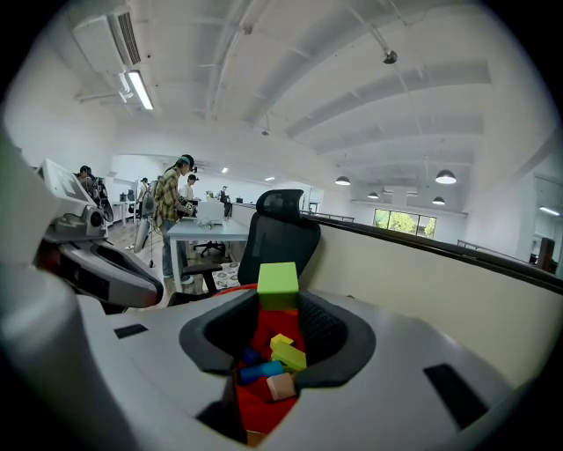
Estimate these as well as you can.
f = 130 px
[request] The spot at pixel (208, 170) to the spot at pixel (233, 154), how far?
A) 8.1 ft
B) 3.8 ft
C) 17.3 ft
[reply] B
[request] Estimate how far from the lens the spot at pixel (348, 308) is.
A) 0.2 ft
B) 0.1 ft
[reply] A
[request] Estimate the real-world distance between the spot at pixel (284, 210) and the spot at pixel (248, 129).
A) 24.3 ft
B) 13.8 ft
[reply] B
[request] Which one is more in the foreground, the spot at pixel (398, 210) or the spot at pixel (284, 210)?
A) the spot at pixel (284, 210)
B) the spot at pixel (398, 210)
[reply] A
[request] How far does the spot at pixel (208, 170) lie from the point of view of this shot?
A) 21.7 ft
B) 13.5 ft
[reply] B
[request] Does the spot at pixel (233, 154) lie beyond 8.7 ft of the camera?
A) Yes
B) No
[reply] A
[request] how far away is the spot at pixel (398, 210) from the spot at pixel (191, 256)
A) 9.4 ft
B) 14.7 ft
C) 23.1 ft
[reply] C
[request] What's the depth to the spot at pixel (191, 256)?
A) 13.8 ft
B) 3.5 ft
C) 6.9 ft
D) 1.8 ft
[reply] C
